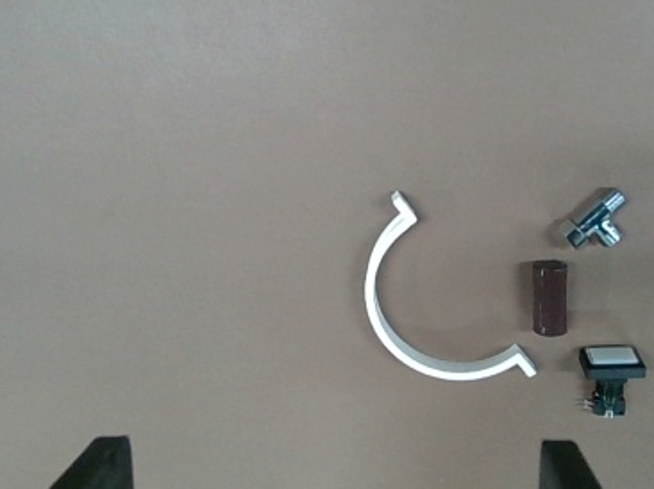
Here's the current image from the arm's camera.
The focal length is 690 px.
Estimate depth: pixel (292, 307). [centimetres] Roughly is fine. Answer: 63 cm or so.
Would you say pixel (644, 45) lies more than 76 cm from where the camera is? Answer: no
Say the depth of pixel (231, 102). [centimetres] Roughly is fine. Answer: Pixel (231, 102) sits about 59 cm away.
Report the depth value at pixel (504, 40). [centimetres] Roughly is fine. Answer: The depth is 55 cm.
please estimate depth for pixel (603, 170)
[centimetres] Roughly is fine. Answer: Maybe 57 cm.
